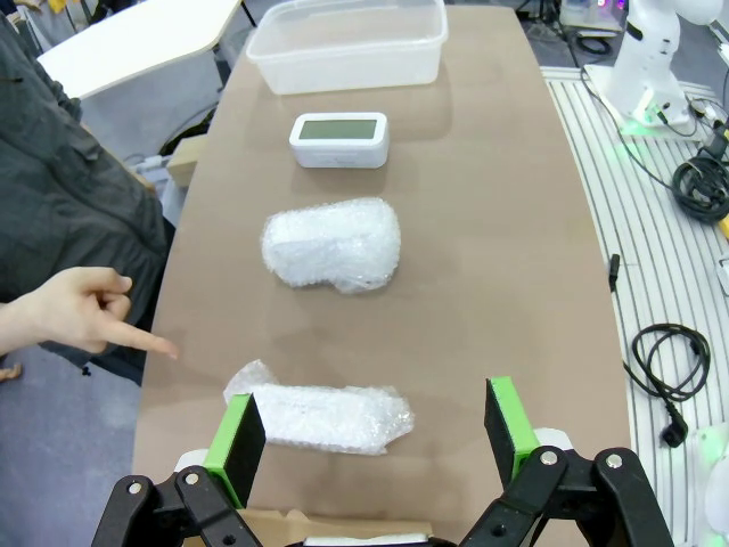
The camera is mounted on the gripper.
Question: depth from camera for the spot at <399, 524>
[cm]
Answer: 35.8

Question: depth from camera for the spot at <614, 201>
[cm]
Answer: 65.5

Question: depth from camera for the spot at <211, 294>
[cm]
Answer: 52.3

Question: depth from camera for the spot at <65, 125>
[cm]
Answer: 46.1

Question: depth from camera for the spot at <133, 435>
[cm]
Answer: 139.8

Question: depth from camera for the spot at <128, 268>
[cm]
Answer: 58.0

